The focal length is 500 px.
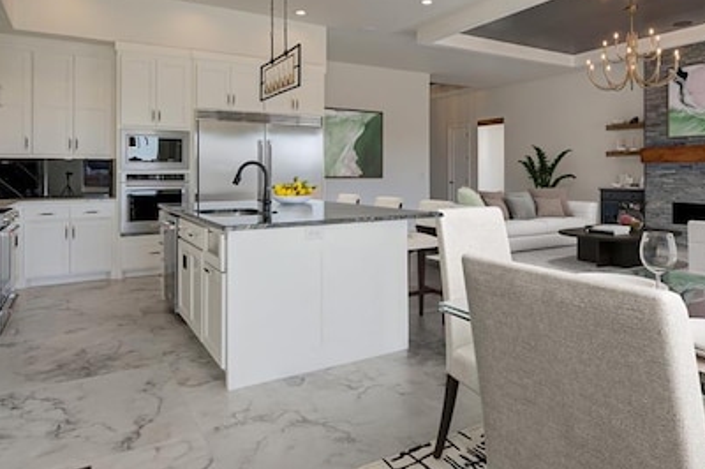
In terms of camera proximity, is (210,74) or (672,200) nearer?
(210,74)

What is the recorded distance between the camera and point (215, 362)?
300 centimetres

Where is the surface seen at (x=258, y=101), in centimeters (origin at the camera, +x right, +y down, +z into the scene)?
(-106, -152, 562)

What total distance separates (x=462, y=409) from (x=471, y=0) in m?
4.30

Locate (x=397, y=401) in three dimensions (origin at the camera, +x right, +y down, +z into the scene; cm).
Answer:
(23, 80, 254)

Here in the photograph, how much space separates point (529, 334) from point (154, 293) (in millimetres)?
4422

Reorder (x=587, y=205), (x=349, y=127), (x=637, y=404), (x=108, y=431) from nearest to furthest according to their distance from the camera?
(x=637, y=404)
(x=108, y=431)
(x=587, y=205)
(x=349, y=127)

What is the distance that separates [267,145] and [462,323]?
14.2ft

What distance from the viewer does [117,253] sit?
5290 millimetres

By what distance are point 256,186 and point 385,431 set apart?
401 centimetres

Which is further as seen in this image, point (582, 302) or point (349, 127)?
point (349, 127)

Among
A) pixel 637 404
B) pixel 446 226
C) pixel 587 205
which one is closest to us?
pixel 637 404

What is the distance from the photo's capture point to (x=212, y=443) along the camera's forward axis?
2.20m

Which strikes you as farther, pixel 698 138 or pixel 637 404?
pixel 698 138

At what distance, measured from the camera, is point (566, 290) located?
2.46ft

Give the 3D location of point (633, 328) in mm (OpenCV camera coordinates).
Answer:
(381, 125, 677)

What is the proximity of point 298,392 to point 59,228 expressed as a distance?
360 cm

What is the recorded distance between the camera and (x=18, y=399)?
2637 mm

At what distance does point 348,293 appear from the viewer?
9.82 ft

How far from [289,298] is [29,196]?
3.80 m

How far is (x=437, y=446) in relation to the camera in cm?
202

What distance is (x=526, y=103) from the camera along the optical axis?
8.93m

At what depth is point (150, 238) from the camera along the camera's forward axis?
5.39m
